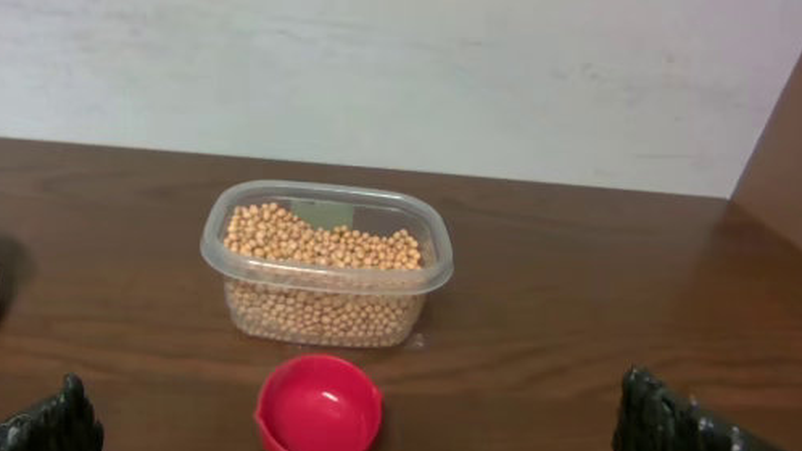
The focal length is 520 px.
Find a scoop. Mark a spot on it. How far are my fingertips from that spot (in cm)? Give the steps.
Where the fingertips would meet: pixel (346, 438), depth ≈ 9.5 cm
Scoop: pixel (318, 408), depth ≈ 28.8 cm
Ahead = object depth - fingertip depth = 28.8 - 9.5 = 19.3 cm
Right of the fingertips ≈ -1.6 cm
Down from the fingertips ≈ 5.4 cm
Straight-line distance = √(ahead² + right² + down²) = √(19.3² + (-1.6)² + 5.4²) = 20.1 cm
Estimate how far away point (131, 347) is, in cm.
33.5
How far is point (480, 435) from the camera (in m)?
0.300
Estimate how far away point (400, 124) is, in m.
0.607
